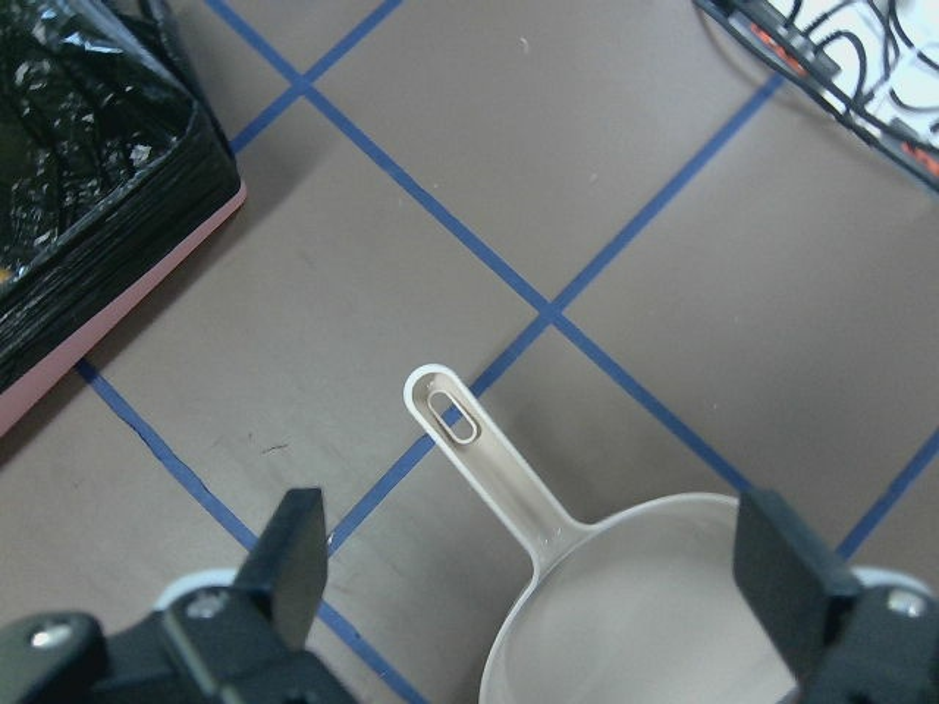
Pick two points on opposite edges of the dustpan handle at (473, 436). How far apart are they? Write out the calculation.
Actual size ≈ 14.8 cm
Opposite edges: (421, 368), (562, 553)
Apparent size = √((562 - 421)² + (553 - 368)²) = 233 px
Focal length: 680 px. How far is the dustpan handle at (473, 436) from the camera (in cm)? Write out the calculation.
Distance = focal length × actual size / apparent size = 680 × 14.8 / 233 = 43.2 cm
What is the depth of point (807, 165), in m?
0.488
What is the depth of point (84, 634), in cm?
9.2
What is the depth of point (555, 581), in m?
0.424
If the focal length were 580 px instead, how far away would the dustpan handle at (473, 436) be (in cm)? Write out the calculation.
Distance = focal length × actual size / apparent size = 580 × 14.8 / 233 = 36.8 cm
